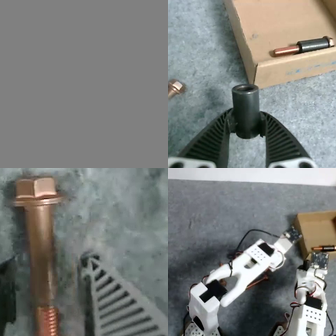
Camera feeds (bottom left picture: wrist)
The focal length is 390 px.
Find the depth of the spot at pixel <127, 217>. I need it in centimeters. No need to be exact.
Answer:
roughly 14 centimetres
How much distance separates the camera from the bolt located at <37, 232> in centimeters? No need to be exact.
Answer:
roughly 14 centimetres
Identify whichever of the spot at pixel <89, 299> and the spot at pixel <144, 179> lies farther from the camera.
Answer:
the spot at pixel <144, 179>
which one closer to camera, the spot at pixel <91, 195> or the spot at pixel <120, 334>?
Answer:
the spot at pixel <120, 334>
